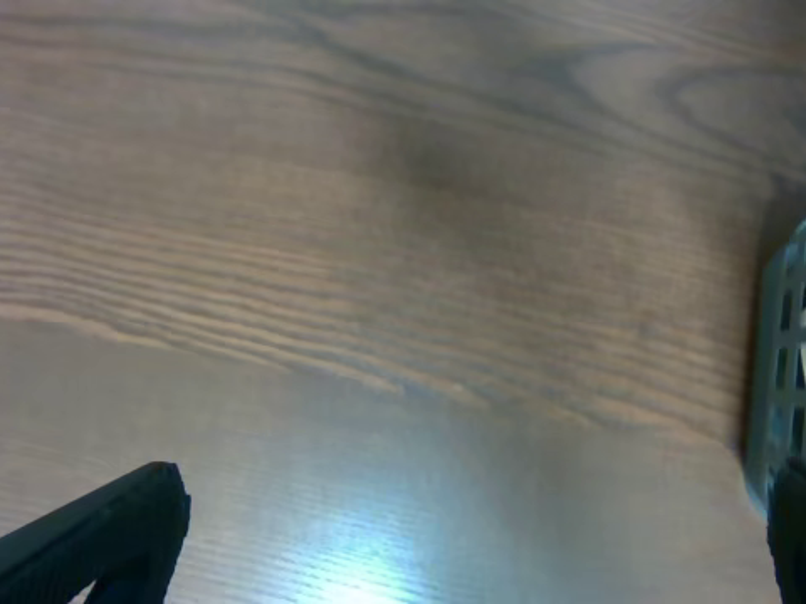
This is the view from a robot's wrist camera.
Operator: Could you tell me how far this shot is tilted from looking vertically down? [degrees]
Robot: 9
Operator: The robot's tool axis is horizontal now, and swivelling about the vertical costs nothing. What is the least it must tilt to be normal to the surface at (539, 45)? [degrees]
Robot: 90
